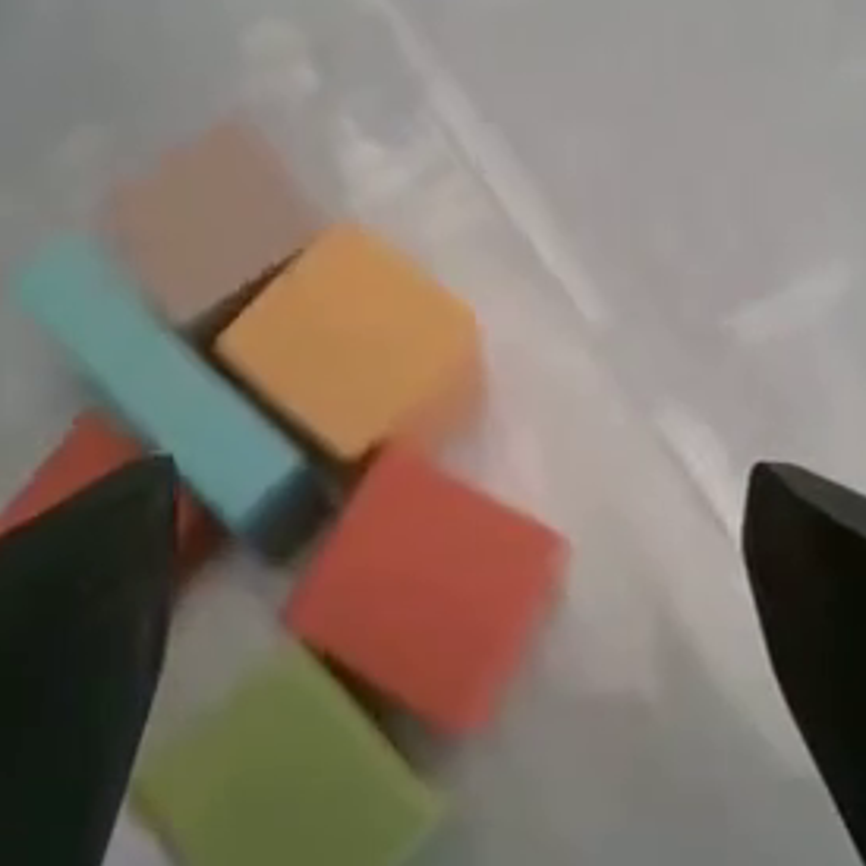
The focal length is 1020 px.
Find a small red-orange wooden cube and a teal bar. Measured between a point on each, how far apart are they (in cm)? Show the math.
Small red-orange wooden cube: pixel (426, 587), depth ≈ 14.8 cm
Teal bar: pixel (174, 401), depth ≈ 15.9 cm
Difference in the image plane ≈ 4.7 cm
Depth difference = 15.9 - 14.8 = 1.1 cm
Distance = √(difference in the image plane² + depth difference²) = √(4.7² + 1.1²) = 4.8 cm
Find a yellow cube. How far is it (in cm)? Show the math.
Location: (351, 341)
Opposite edges: (299, 430), (430, 277)
Apparent size = √((430 - 299)² + (430 - 277)²) = 201 px
Real size ≈ 3.1 cm
Distance = focal length × real size / apparent size = 1020 × 3.1 / 201 = 15.7 cm
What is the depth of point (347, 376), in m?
0.155
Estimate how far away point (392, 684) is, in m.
0.144
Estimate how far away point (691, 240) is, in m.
0.189
